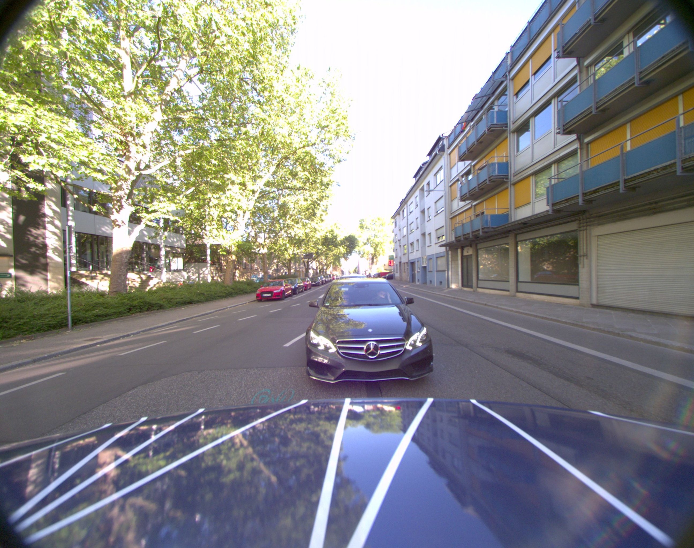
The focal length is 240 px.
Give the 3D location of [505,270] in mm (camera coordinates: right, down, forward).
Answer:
(10791, -391, 16755)

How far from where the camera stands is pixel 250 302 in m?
16.1

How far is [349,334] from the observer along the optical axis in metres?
3.32

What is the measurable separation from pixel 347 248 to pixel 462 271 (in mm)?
39411

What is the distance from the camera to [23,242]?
493 inches

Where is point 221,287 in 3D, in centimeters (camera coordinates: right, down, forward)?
(-934, 81, 1795)

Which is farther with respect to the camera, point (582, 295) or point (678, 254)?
point (582, 295)

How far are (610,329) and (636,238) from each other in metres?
3.35

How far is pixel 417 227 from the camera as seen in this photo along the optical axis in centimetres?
3188

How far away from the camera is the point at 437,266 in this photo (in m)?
24.7

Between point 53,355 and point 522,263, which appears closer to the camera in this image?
point 53,355

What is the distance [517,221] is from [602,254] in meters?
4.79

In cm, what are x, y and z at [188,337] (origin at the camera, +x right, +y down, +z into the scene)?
(-478, 182, 730)

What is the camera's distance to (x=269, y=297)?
627 inches

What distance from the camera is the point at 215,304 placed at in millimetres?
14866

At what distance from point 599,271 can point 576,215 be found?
2.17 metres

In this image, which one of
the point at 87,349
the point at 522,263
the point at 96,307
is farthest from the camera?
the point at 522,263

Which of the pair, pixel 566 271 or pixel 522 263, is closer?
pixel 522 263

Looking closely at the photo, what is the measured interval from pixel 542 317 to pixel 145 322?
14636 mm

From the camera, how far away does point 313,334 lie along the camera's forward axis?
3.58 meters

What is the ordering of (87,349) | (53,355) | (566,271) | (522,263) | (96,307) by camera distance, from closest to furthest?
(53,355)
(87,349)
(96,307)
(522,263)
(566,271)

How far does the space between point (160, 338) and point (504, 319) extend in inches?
446

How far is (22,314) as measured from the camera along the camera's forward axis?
6.97 m
